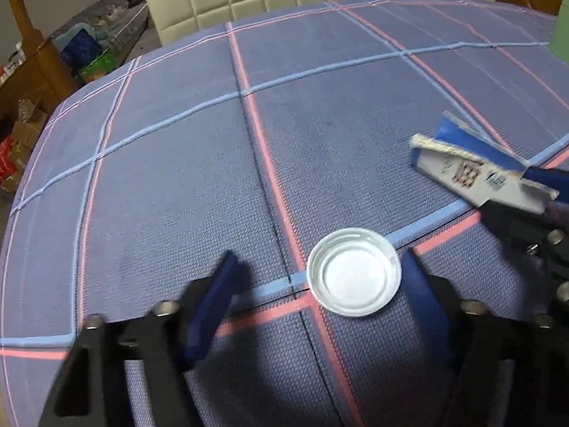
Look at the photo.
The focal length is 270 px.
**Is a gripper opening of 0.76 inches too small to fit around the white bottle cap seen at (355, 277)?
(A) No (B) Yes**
B

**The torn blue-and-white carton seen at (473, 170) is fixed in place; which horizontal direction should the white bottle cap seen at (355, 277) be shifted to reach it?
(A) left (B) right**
B

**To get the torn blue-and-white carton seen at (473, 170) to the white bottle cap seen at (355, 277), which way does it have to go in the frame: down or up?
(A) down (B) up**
A

